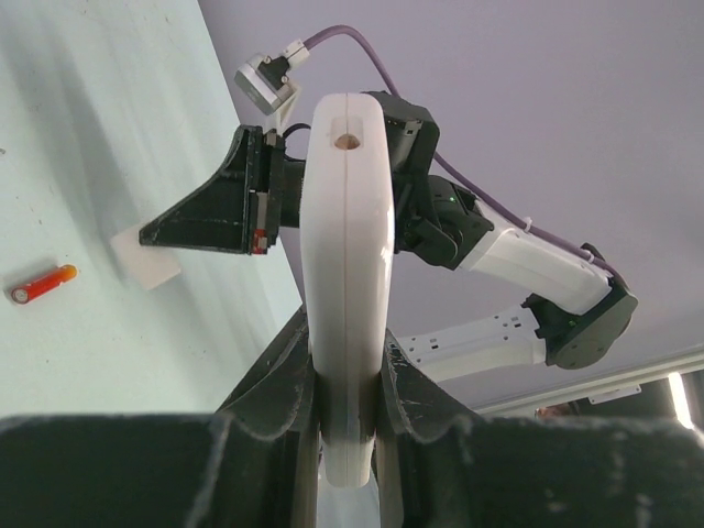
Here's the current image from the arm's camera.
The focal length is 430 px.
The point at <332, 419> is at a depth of 10.9 centimeters.
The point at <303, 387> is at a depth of 9.1 centimeters.
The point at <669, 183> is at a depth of 76.2 centimeters.
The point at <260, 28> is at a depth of 78.6 centimeters.
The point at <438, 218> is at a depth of 37.5 centimeters.
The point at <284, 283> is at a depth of 74.1 centimeters.
